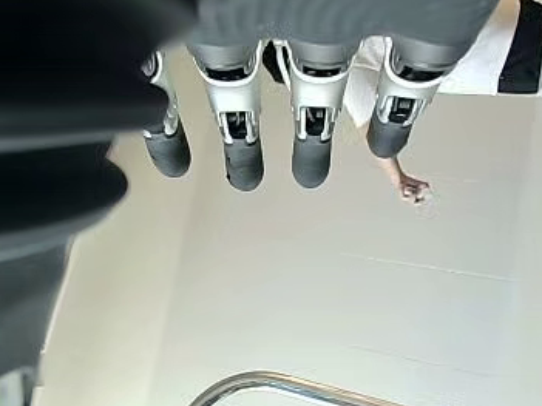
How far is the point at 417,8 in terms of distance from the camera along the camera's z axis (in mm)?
87

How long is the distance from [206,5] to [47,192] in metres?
0.04

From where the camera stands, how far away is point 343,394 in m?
0.54

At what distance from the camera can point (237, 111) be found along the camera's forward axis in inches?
5.83

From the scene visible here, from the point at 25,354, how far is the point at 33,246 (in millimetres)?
18

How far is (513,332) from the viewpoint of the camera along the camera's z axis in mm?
1446

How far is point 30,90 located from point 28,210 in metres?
0.01

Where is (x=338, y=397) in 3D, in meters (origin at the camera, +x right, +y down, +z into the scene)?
(0.077, 0.221, 0.537)

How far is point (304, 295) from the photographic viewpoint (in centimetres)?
184.1

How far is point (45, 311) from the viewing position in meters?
0.07

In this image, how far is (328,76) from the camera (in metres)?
0.14

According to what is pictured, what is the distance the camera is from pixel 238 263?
1963 mm

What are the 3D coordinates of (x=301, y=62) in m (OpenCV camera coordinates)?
(0.008, -0.035, 0.127)

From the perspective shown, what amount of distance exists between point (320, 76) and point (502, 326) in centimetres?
157.5

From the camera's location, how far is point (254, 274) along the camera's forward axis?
193.0 cm

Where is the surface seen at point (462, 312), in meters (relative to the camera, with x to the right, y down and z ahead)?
(0.631, 0.362, 1.582)

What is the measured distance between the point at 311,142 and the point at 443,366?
162.9 cm

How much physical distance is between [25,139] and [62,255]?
1.9 centimetres
